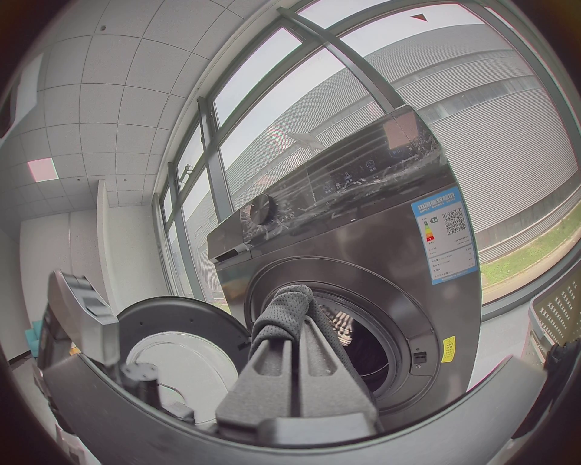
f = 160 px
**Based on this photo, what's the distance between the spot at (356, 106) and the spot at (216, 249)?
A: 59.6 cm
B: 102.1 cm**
B

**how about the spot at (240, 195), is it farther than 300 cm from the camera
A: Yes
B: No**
B

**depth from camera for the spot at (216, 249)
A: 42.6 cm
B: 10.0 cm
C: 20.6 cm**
A

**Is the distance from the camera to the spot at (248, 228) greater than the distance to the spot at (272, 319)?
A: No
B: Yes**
B

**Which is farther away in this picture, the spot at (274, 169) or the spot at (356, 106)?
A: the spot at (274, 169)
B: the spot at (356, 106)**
A

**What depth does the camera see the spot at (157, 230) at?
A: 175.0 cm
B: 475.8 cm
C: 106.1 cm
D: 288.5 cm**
D

